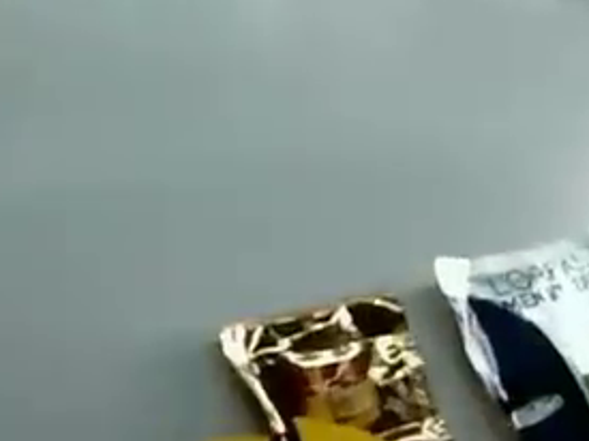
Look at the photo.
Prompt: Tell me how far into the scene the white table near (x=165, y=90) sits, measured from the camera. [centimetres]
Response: Roughly 23.2 cm.

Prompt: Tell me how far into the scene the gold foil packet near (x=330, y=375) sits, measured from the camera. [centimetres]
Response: Roughly 13.3 cm.

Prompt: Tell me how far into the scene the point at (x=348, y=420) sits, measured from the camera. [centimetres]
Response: Roughly 12.3 cm.

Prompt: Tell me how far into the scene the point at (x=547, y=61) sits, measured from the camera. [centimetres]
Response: Roughly 35.4 cm.

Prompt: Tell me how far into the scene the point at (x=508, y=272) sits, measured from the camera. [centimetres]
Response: Roughly 17.4 cm.

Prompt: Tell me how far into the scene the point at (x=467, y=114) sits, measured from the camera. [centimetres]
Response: Roughly 25.6 cm.

